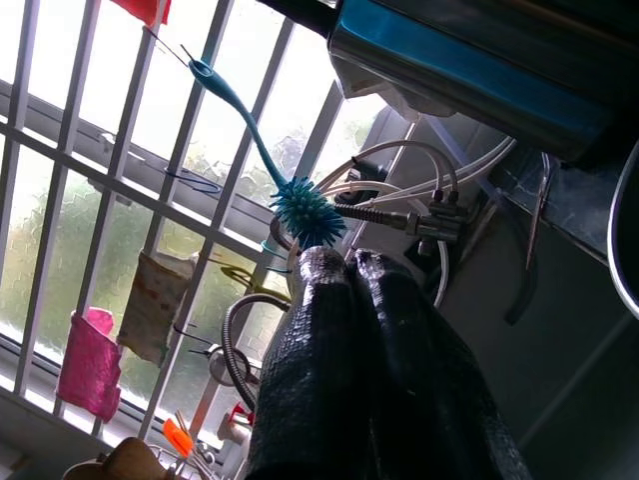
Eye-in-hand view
Question: How far from the spot at (140, 199) is the spot at (152, 328)? Report lengths in cm.
Answer: Roughly 24.7 cm.

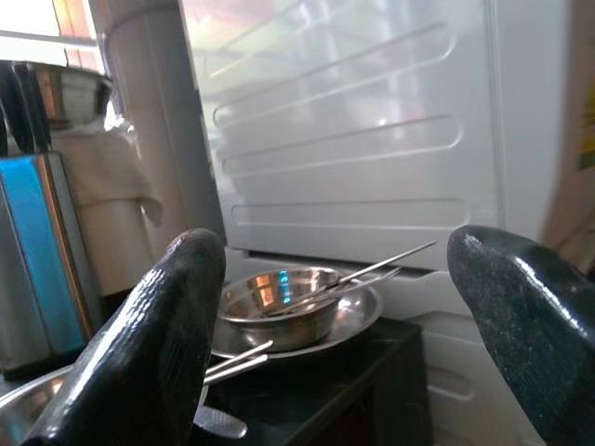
Question: How far from the spot at (228, 216) is the spot at (301, 85)? Report lengths in cm.
Answer: Roughly 28.4 cm.

